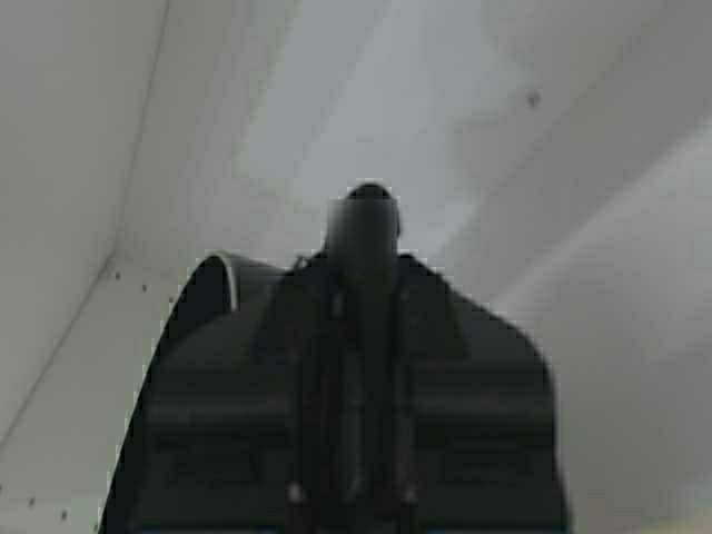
- Tell me if pixel (x=142, y=293) is nearer to the camera than 40 centimetres.
- no
- Estimate the distance from the camera to pixel (x=615, y=28). Don't use digits.
- forty centimetres
- Estimate how far from the lens pixel (x=502, y=73) is. Don't use digits.
- forty-four centimetres
- What's the range from the camera to pixel (x=590, y=50)? Don't use digits.
- forty-one centimetres
- How far back from the lens is pixel (x=466, y=67)? Don't use digits.
- forty-five centimetres
- How distant is pixel (x=615, y=28) from pixel (x=142, y=293)? Don't use digits.
- fifty-five centimetres
- Between pixel (x=590, y=50) and pixel (x=502, y=73), what's the distance? Don't use digits.
- six centimetres
